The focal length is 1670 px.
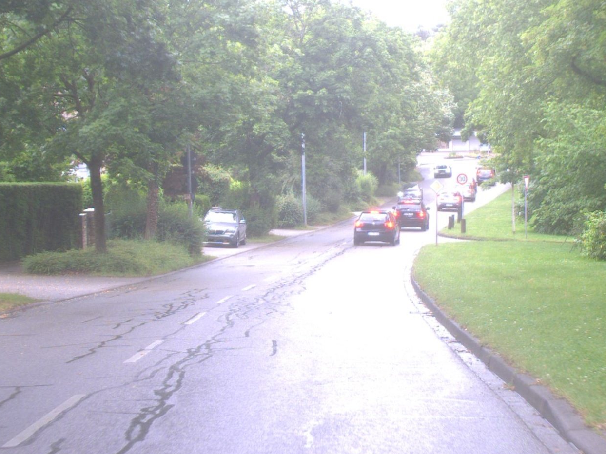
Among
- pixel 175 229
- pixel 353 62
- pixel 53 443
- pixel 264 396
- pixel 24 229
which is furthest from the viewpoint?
pixel 353 62

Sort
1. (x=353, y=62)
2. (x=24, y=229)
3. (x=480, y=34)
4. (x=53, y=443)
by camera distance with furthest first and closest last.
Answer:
(x=353, y=62) > (x=480, y=34) > (x=24, y=229) > (x=53, y=443)

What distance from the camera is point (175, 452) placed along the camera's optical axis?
10269mm

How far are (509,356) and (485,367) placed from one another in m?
0.41

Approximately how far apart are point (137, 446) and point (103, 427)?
3.64 feet

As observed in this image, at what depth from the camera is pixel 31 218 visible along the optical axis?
2023 inches

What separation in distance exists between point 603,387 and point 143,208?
4382 centimetres

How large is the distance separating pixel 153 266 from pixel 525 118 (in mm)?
20768

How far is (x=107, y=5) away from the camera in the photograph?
33.3 meters

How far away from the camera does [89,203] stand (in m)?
57.8

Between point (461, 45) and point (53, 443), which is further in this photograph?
point (461, 45)

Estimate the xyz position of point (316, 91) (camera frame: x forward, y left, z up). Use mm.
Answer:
(75105, -582, 6052)

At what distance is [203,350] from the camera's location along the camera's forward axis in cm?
1798

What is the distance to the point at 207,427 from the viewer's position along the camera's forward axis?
11339mm

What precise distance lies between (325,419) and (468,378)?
342 centimetres

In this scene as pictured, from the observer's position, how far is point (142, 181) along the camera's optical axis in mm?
58163

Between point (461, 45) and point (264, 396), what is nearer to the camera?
point (264, 396)

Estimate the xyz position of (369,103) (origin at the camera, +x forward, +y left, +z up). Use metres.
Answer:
(76.69, -3.07, 5.66)

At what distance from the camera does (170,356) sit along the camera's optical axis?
17045 mm

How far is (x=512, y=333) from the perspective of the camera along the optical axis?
683 inches

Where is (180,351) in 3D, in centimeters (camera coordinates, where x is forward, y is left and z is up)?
(1781, 130, -131)

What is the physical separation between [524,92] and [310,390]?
5073 cm

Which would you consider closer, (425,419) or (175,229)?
(425,419)
